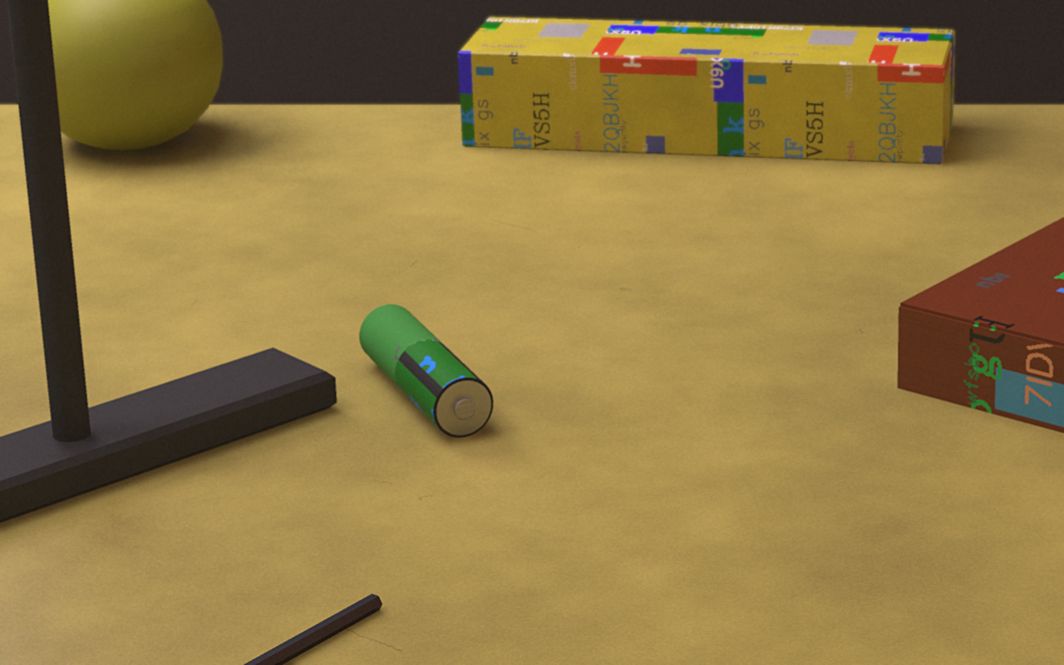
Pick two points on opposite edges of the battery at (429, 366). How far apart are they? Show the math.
Actual span ≈ 1.8 cm
Edge pixels: (404, 392), (448, 348)
Apparent span = √((448 − 404)² + (392 − 348)²) = 62 px
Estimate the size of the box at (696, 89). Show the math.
Actual span ≈ 17.9 cm
Edge pixels: (460, 83), (952, 97)
Apparent span = √((952 − 460)² + (97 − 83)²) = 492 px
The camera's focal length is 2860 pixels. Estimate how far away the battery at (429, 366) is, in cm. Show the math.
Depth = focal length × actual span ÷ apparent span = 2860 × 1.8 ÷ 62 = 83.0 cm
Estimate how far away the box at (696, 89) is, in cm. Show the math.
Depth = focal length × actual span ÷ apparent span = 2860 × 17.9 ÷ 492 = 104.1 cm
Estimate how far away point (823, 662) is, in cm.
68.2
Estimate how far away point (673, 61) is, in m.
1.03
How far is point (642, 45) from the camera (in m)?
1.05
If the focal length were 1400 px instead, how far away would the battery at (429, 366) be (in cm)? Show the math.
Depth = focal length × actual span ÷ apparent span = 1400 × 1.8 ÷ 62 = 40.6 cm
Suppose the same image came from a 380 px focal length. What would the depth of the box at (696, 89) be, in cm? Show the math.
Depth = focal length × actual span ÷ apparent span = 380 × 17.9 ÷ 492 = 13.8 cm
